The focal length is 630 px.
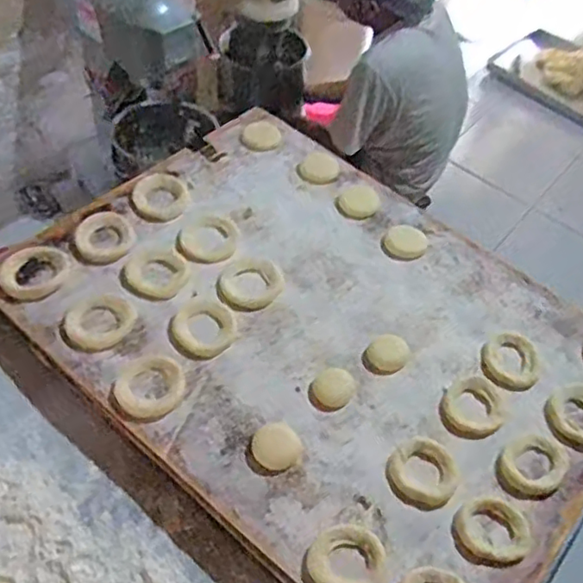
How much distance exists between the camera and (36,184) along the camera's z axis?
1944mm

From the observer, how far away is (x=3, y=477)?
55.6 cm

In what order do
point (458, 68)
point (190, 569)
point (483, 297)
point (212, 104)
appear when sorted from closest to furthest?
point (190, 569), point (483, 297), point (458, 68), point (212, 104)

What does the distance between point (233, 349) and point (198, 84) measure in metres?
1.562

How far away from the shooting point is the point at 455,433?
1.852 ft

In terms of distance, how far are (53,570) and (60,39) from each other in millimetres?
1678

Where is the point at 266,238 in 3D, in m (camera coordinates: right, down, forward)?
(-0.027, -0.059, 0.718)

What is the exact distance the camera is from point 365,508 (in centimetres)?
51.6

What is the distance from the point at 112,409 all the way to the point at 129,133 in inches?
54.46

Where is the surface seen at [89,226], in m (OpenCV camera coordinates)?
(-0.218, -0.069, 0.701)

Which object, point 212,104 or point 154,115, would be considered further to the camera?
point 212,104

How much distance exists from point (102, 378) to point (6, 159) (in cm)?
149.9

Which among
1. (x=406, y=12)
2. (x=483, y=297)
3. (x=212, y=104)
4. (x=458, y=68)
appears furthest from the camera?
(x=212, y=104)

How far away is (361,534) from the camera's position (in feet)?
1.626

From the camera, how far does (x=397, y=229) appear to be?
73.1cm

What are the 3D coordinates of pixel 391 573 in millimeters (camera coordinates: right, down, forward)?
(78, 220, 473)

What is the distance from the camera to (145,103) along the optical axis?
1.779 metres

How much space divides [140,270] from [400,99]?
111.9 centimetres

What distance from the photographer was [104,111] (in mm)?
1811

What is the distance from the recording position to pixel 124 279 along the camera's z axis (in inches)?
26.03

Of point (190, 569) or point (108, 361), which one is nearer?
point (190, 569)

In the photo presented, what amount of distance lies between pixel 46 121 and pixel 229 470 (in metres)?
1.661

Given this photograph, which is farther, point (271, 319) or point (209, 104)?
point (209, 104)
